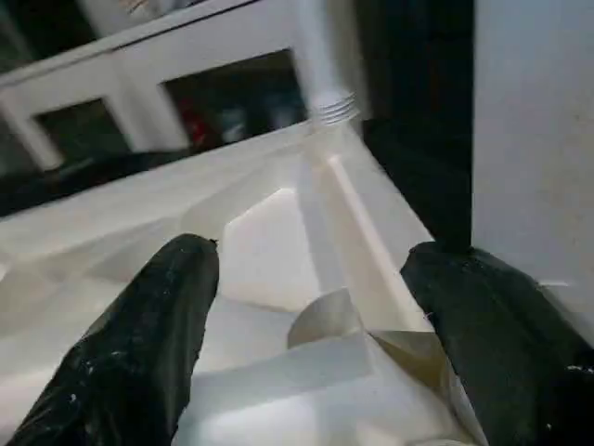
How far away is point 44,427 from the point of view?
0.051 meters

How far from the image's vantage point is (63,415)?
2.07 inches

